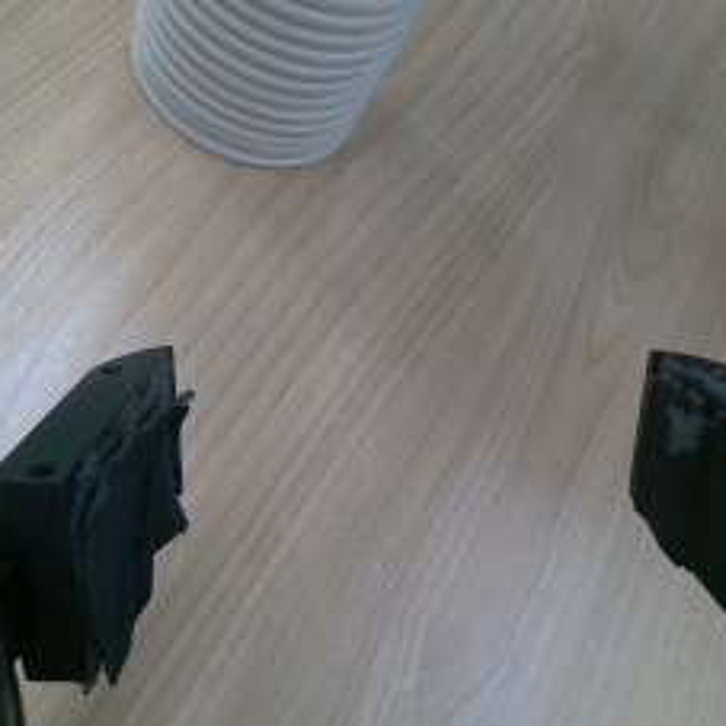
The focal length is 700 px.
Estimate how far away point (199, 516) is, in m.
0.16
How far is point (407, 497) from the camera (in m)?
0.19
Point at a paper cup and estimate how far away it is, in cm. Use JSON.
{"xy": [260, 71], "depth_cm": 17.5}
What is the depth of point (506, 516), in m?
0.20
